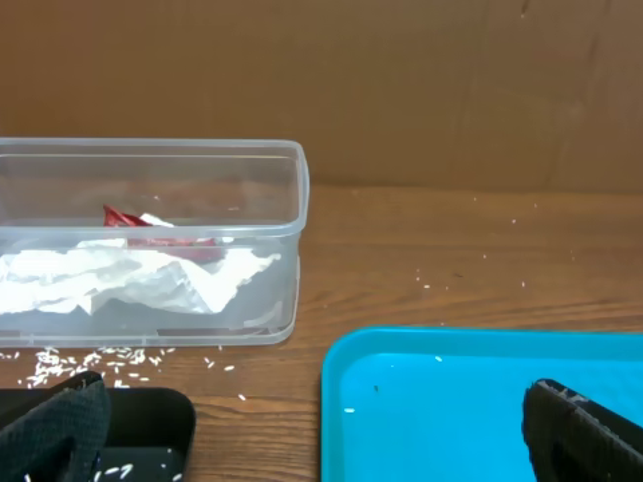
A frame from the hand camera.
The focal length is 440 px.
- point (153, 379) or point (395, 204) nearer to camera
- point (153, 379)
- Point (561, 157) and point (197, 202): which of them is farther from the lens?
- point (561, 157)
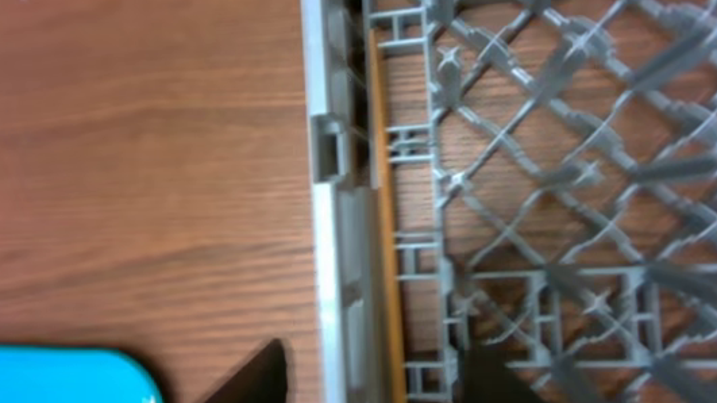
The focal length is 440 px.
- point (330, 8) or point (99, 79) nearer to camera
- point (330, 8)
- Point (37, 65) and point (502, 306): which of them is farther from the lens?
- point (37, 65)
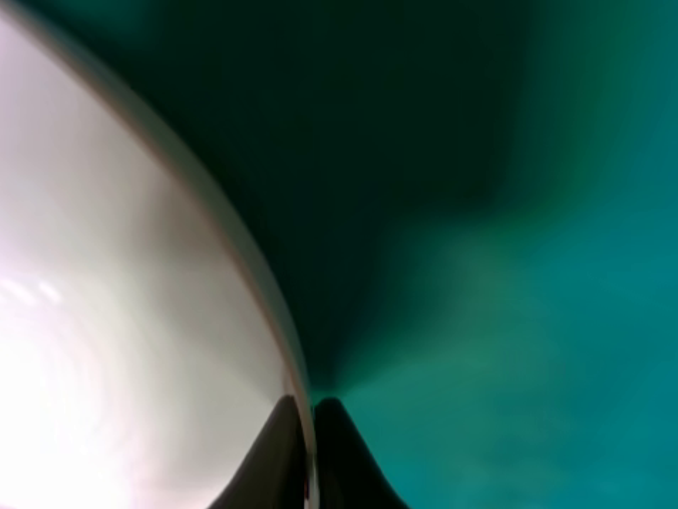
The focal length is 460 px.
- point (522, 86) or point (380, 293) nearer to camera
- point (522, 86)
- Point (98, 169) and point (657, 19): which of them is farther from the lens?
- point (98, 169)
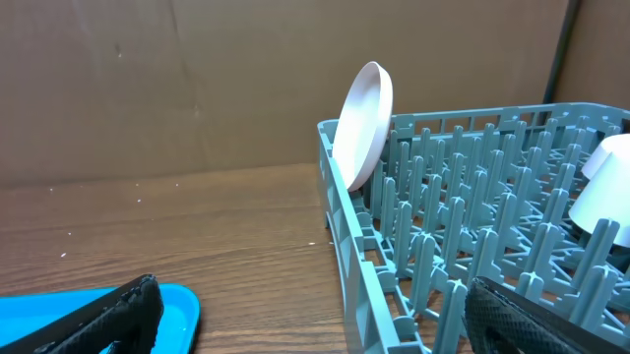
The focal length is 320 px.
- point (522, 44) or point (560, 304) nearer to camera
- point (560, 304)
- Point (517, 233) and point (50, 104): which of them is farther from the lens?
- point (50, 104)
